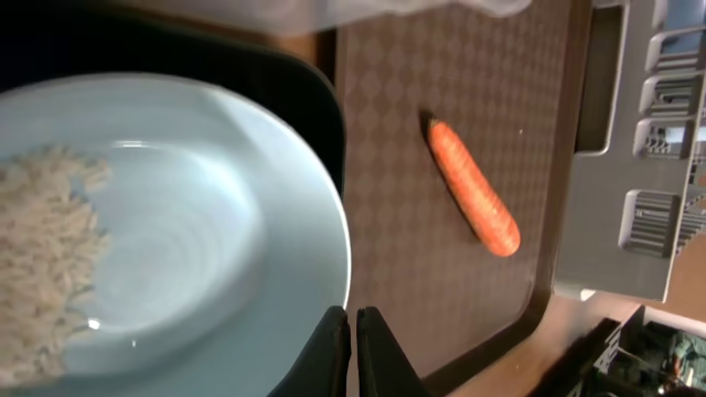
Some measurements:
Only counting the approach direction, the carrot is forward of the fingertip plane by 14.3 cm.
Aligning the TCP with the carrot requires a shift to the right.
